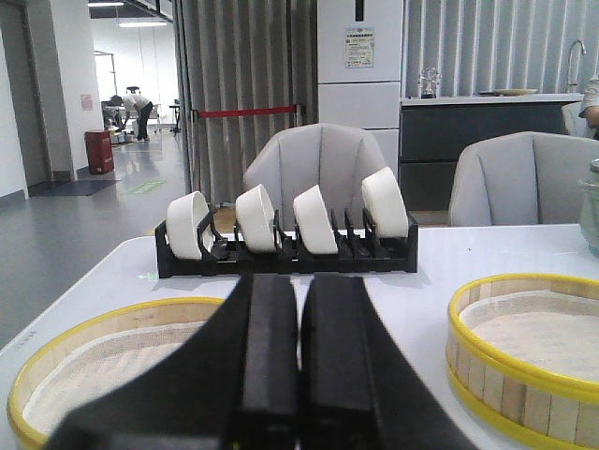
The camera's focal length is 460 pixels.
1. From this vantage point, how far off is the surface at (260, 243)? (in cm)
73.2 cm.
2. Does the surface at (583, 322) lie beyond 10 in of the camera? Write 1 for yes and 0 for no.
1
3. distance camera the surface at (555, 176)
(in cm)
107.3 cm.
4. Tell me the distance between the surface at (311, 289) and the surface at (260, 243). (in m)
0.629 m.
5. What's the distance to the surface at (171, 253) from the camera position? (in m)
0.729 m.
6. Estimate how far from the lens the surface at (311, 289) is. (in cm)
10.8 cm.
